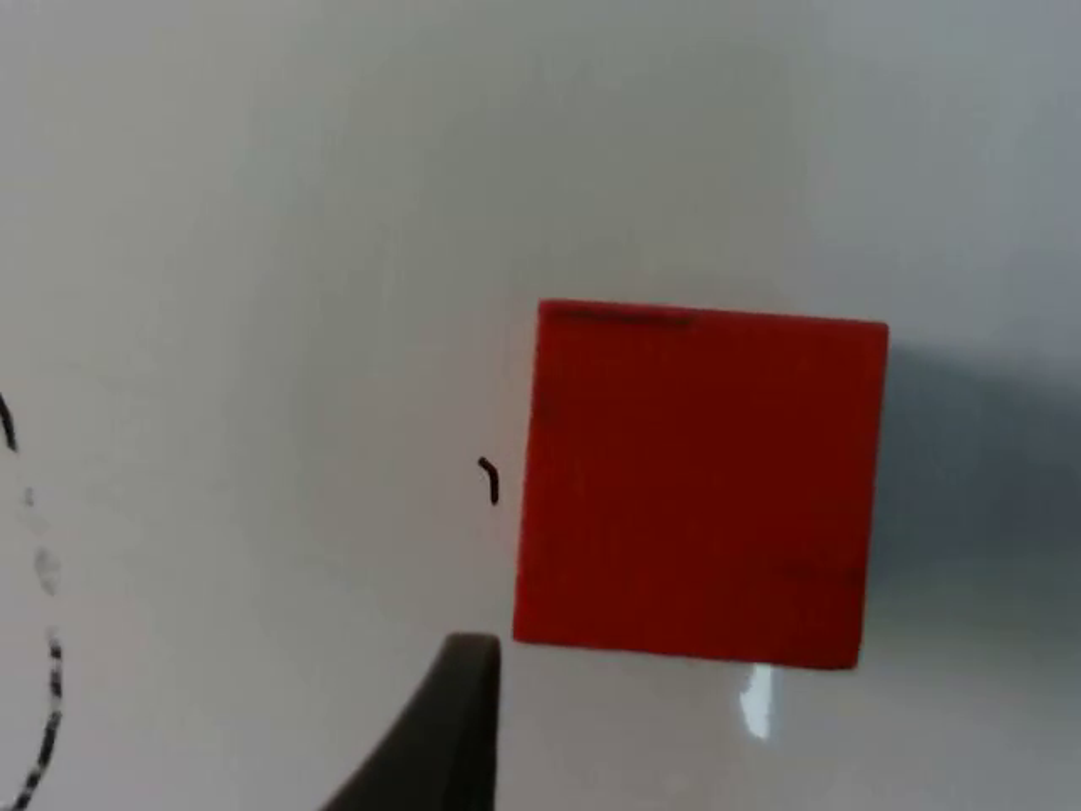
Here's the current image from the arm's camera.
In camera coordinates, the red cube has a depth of 5.6in.
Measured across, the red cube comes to 1.9in.
